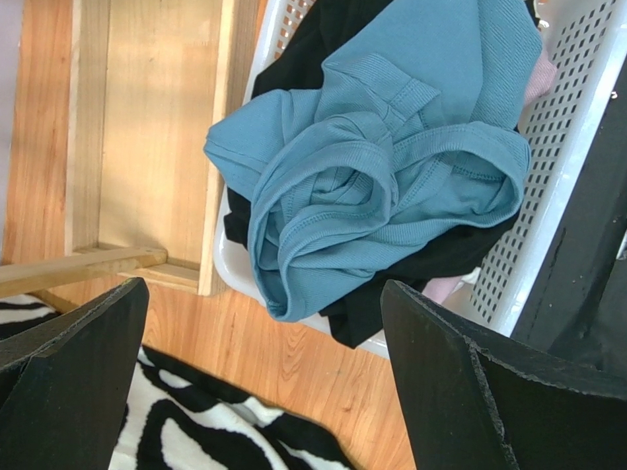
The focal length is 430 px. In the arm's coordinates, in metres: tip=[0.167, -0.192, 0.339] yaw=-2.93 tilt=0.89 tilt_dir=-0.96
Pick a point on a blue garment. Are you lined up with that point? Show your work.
Blue garment: pixel (376, 160)
Going straight down, the gripper lands at: (378, 244)
Offset right in the image ≈ 0.005 m
Offset up in the image ≈ 0.058 m
Image right, in the arm's axes = (cos(yaw), sin(yaw)) = (cos(-2.93), sin(-2.93)) = (-0.978, -0.210)
Image up, in the arm's axes = (-sin(yaw), cos(yaw)) = (0.210, -0.978)
Move = offset right × image right + offset up × image up = 0.005 × (-0.978, -0.210) + 0.058 × (0.210, -0.978) = (0.007, -0.058) m
Target = tip + move = (0.167, -0.192) + (0.007, -0.058) = (0.174, -0.250) m
Length of the move = √(0.007² + (-0.058)²) = 0.058 m
Lined up (within 0.02 m)? 0.058 ≥ 0.02, so no
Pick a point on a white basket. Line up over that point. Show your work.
White basket: pixel (593, 19)
Going straight down, the gripper lands at: (378, 244)
Offset right in the image ≈ 0.142 m
Offset up in the image ≈ 0.173 m
Image right, in the arm's axes = (cos(yaw), sin(yaw)) = (cos(-2.93), sin(-2.93)) = (-0.978, -0.210)
Image up, in the arm's axes = (-sin(yaw), cos(yaw)) = (0.210, -0.978)
Move = offset right × image right + offset up × image up = 0.142 × (-0.978, -0.210) + 0.173 × (0.210, -0.978) = (-0.103, -0.199) m
Target = tip + move = (0.167, -0.192) + (-0.103, -0.199) = (0.064, -0.391) m
Length of the move = √((-0.103)² + (-0.199)²) = 0.224 m
Already lined up (within 0.02 m)? 0.224 ≥ 0.02, so no
